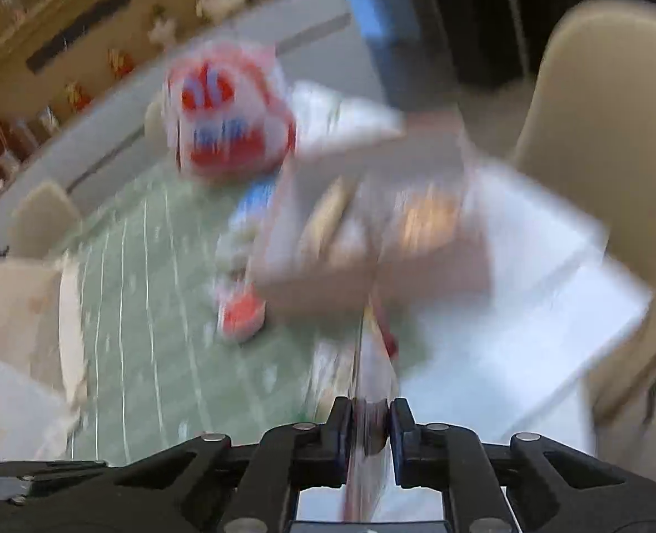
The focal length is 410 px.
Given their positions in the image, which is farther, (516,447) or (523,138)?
(523,138)

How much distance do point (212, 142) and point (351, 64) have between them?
1154mm

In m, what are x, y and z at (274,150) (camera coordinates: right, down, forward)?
(-0.079, -0.169, 0.585)

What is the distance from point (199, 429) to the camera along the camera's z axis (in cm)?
33.7

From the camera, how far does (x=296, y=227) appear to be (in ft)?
1.480

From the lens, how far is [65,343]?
530mm

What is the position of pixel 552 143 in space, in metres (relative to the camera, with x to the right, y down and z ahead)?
(0.396, -0.232, 0.647)

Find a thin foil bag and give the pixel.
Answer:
(367, 423)

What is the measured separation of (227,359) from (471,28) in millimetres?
2327

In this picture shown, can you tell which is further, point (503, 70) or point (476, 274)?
point (503, 70)

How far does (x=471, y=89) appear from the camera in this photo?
2295 millimetres

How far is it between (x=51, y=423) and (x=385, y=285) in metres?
0.443

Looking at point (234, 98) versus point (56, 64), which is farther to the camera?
point (56, 64)

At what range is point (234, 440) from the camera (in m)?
0.317

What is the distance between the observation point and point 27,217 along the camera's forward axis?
3.606 ft

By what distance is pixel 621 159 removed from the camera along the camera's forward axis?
1.667 ft

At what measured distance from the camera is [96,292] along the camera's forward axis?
0.603 metres

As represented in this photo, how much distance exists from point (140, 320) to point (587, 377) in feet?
1.604
